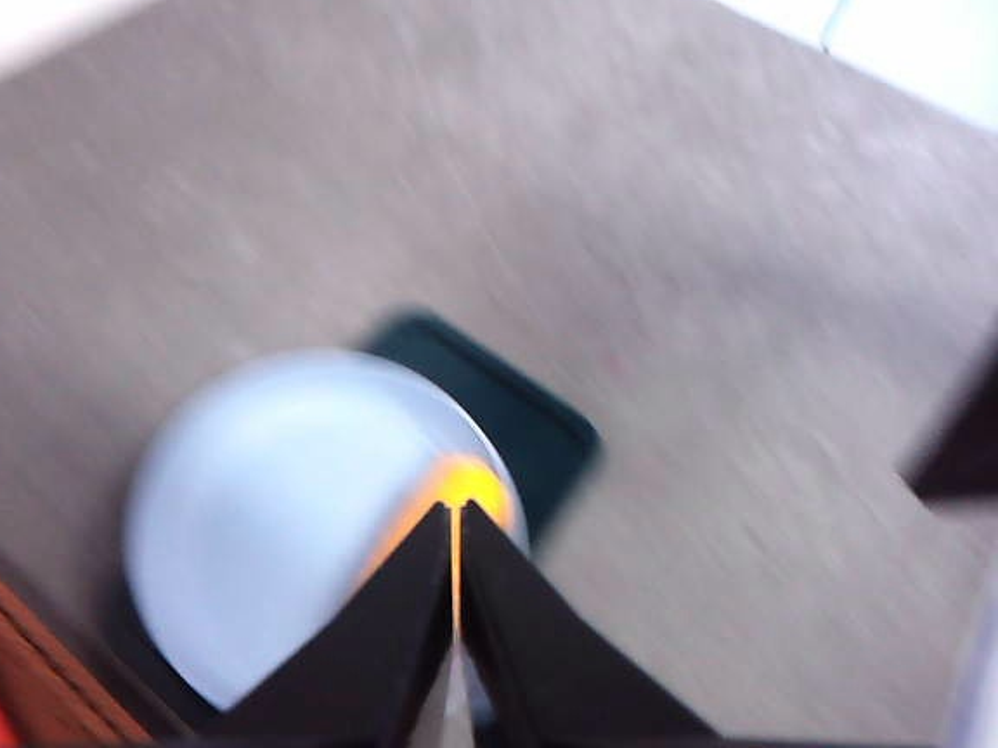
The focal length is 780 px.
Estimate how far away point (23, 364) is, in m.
0.506
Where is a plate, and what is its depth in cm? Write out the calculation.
Pixel: (267, 489)
Edges: (136, 605), (440, 390)
Size in the image = √((440 − 136)² + (605 − 390)²) = 372 px
Physical size ≈ 20.7 cm
Depth = focal length × physical size / size in the image = 780 × 20.7 / 372 = 43.4 cm
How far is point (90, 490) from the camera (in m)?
0.459
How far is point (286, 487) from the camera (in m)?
0.466
